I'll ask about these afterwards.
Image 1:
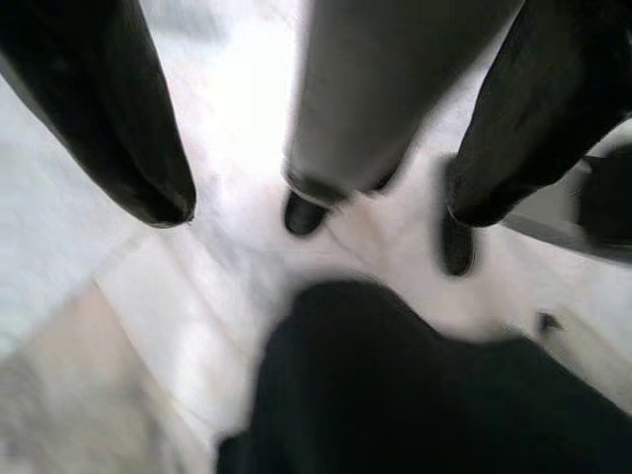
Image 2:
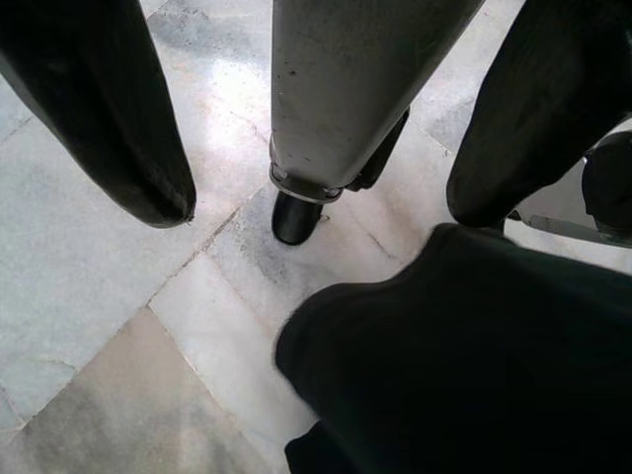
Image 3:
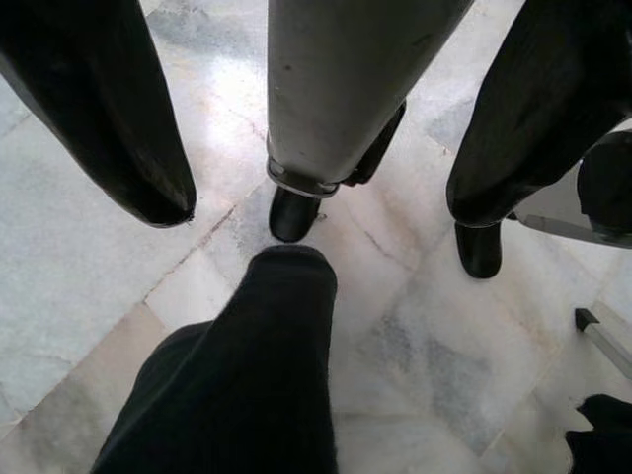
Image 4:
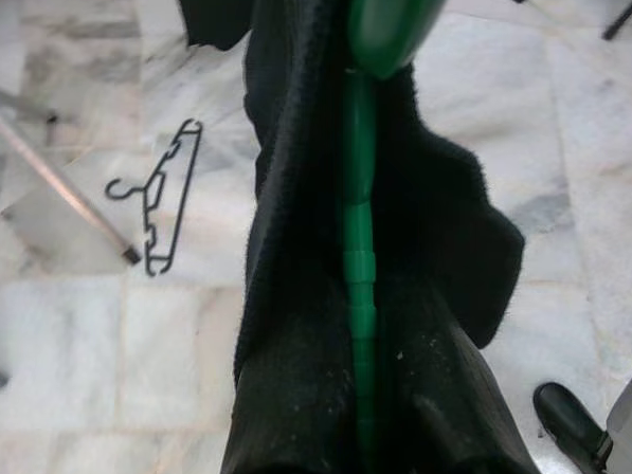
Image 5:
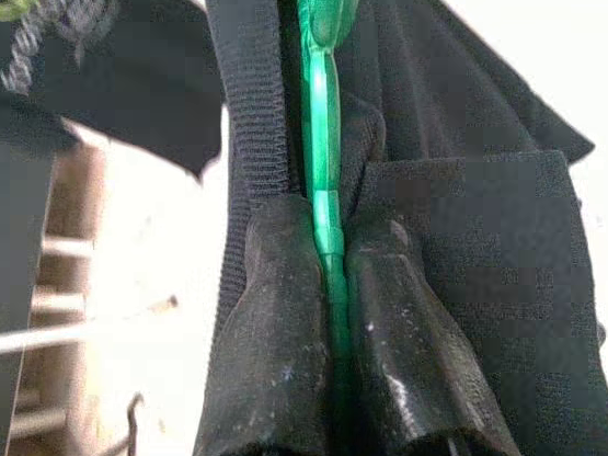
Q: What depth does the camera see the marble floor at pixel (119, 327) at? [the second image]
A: 56.1 centimeters.
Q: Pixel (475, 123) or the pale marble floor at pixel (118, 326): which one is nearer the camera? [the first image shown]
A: Pixel (475, 123) is the nearer one.
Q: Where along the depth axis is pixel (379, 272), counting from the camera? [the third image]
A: The camera is 60.4 centimeters from pixel (379, 272).
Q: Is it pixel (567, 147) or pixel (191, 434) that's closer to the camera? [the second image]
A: Looks like pixel (567, 147).
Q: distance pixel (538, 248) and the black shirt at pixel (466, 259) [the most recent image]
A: They're about 1.7 centimeters apart.
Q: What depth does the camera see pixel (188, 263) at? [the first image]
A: Its depth is about 58.6 centimeters.
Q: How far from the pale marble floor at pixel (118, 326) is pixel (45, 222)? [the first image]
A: 19.5 centimeters
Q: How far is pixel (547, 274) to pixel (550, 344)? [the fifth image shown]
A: The distance is about 1.6 centimeters.
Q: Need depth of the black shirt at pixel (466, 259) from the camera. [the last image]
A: Somewhere near 10.3 centimeters.
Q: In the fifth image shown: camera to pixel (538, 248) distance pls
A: Roughly 10.4 centimeters.
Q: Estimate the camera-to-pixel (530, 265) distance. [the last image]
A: Estimated at 10.3 centimeters.
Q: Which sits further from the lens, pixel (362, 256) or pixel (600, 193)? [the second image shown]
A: Farther: pixel (362, 256)
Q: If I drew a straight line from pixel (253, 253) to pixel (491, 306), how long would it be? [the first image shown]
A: It comes to 37.8 centimeters.
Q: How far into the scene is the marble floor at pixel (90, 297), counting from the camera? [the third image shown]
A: 55.8 centimeters, roughly.
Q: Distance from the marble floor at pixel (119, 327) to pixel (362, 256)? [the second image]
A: Roughly 37.3 centimeters in a straight line.
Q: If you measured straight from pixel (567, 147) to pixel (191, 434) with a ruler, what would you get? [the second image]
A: Just about 60.6 centimeters.
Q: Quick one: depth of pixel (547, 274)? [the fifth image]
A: Roughly 10.3 centimeters from the viewpoint.
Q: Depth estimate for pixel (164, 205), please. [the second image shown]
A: I'd estimate 8.6 centimeters.
